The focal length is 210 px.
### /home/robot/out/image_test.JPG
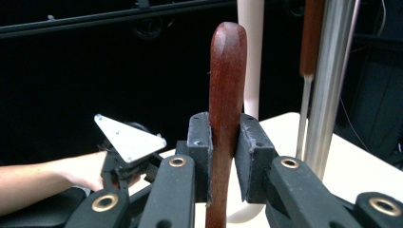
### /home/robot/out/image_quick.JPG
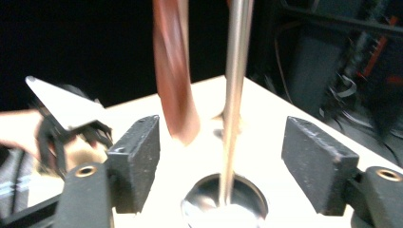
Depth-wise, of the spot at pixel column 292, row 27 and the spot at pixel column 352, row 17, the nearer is the spot at pixel column 352, row 17.
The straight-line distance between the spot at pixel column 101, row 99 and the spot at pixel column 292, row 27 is 1.26m.
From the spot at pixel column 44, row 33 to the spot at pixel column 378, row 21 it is 1.95m.
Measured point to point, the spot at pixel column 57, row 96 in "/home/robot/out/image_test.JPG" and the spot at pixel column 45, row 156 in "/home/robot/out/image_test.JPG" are 0.36m apart.
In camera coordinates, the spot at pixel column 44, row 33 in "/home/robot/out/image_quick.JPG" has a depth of 0.88m.
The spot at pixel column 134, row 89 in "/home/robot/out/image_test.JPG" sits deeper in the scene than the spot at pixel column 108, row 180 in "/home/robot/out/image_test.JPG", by 0.80m.
